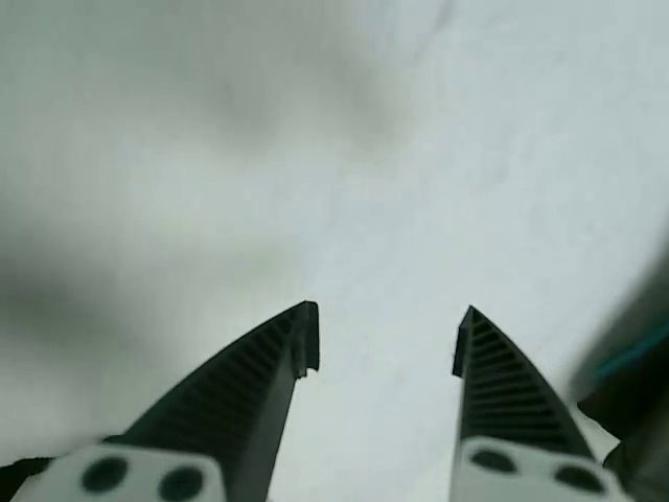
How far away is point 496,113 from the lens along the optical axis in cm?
16.5

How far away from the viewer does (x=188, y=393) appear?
0.093 m

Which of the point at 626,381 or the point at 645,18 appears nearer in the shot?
the point at 645,18

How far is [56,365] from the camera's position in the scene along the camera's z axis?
18.8 centimetres

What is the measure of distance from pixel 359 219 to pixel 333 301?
35mm

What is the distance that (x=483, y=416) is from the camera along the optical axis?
0.290 feet

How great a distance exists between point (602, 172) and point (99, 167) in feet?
0.591

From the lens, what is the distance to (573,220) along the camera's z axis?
17.9cm

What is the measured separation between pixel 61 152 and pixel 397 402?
16.0 centimetres

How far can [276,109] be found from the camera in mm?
161

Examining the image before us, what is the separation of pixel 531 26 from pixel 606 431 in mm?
165

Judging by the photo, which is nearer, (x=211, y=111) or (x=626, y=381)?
(x=211, y=111)

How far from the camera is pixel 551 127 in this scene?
0.167 metres

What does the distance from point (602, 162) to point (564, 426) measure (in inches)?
4.73

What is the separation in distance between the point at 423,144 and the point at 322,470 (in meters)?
0.147

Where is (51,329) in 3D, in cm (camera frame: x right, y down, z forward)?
(-11.3, 3.0, 18.3)

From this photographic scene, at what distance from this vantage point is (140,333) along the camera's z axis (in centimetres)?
18.5

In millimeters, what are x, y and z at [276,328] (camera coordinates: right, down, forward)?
(-17, 20, 119)

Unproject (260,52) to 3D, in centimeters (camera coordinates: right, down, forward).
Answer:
(-2.7, -6.5, 15.6)

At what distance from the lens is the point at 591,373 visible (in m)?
0.201

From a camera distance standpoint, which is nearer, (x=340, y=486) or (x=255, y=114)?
(x=255, y=114)
